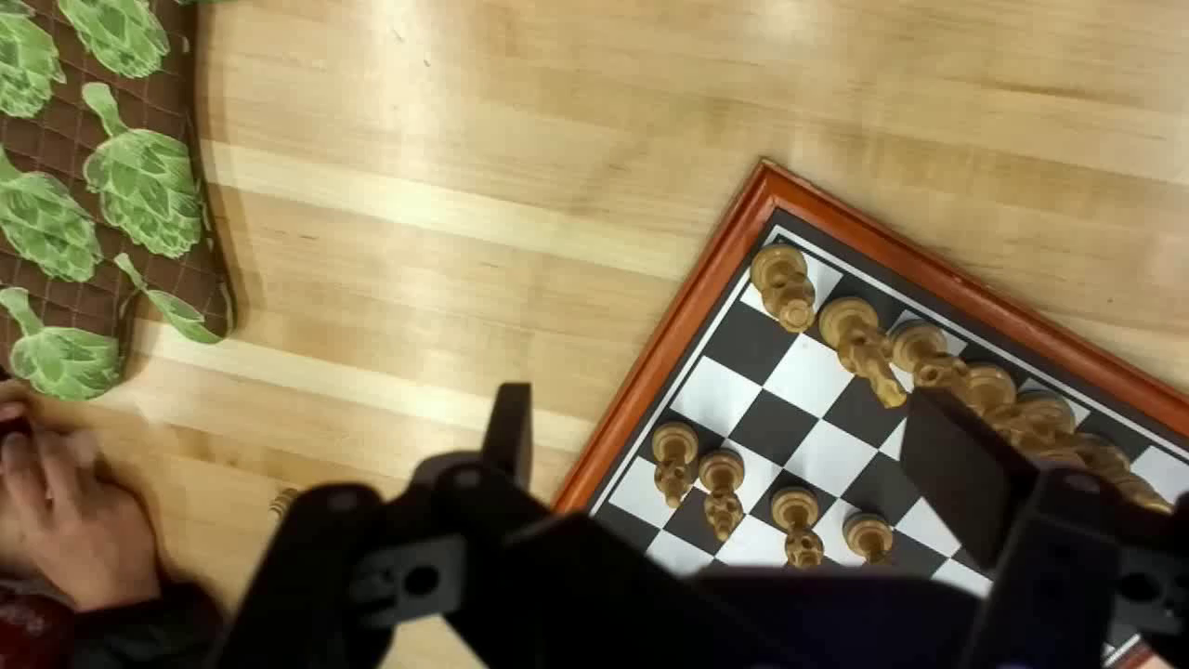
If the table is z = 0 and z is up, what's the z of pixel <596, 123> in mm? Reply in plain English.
It's 0 mm up.
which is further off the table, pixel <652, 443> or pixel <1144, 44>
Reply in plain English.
Pixel <652, 443> is higher.
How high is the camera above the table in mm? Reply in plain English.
It's 397 mm up.
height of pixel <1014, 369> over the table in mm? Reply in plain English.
It's 22 mm up.
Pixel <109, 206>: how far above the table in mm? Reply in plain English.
Its height is 19 mm.
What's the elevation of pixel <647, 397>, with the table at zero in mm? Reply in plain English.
Its height is 19 mm.
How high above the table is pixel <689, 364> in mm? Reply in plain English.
It's 23 mm up.
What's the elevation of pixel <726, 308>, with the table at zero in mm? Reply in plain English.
It's 22 mm up.
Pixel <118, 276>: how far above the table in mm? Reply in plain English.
It's 16 mm up.
